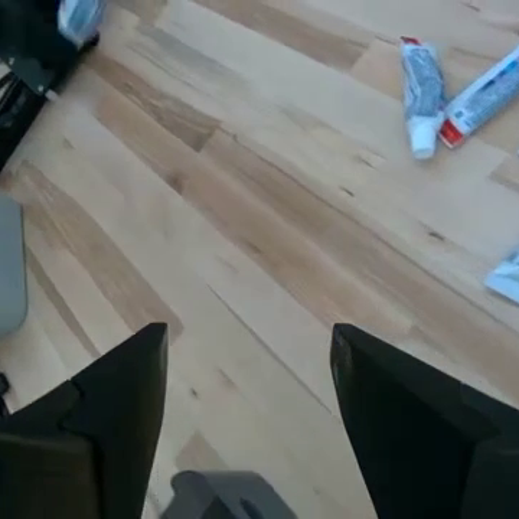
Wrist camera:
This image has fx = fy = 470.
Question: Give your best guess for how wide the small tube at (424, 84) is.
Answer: Roughly 1.1 inches.

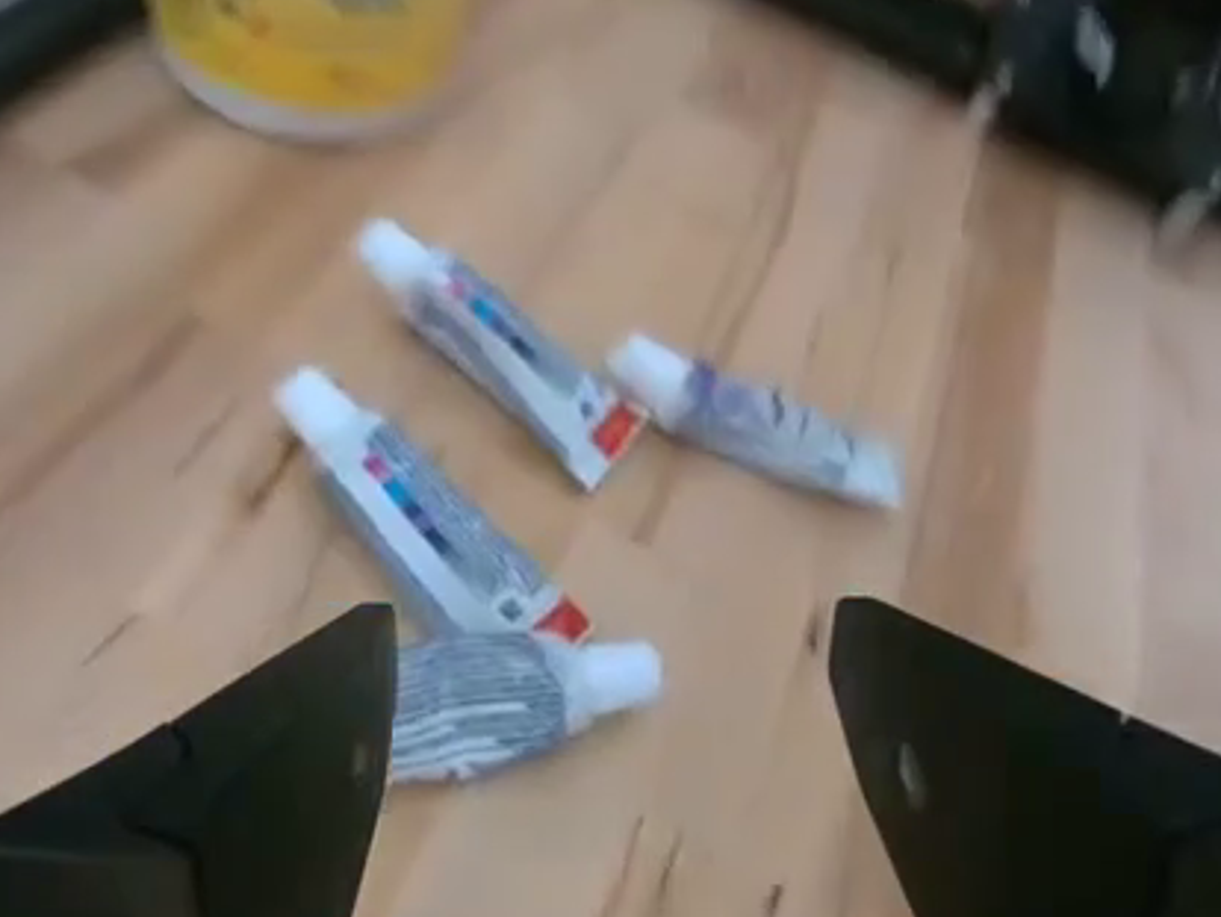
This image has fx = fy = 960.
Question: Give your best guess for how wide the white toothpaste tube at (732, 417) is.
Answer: Roughly 1.0 inches.

